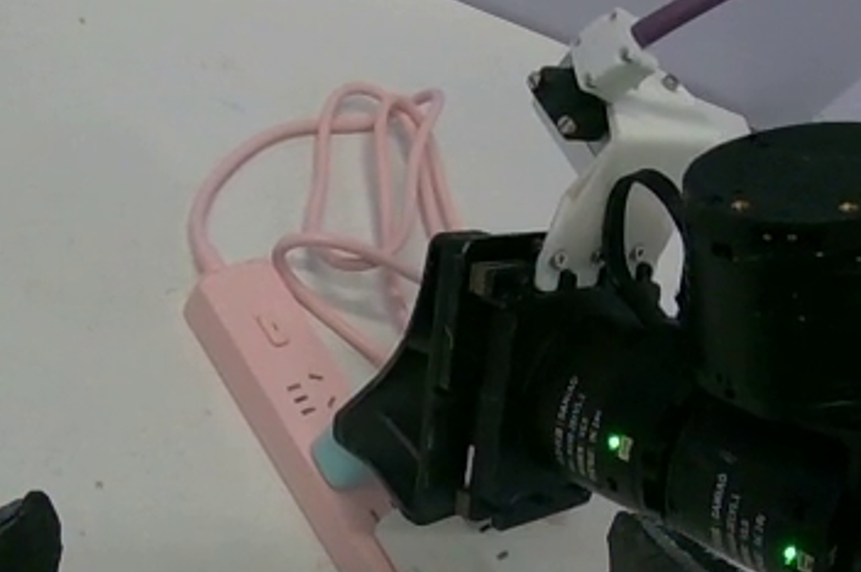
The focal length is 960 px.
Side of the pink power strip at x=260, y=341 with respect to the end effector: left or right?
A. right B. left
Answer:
B. left
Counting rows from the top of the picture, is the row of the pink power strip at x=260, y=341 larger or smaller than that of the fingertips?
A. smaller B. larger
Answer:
A. smaller
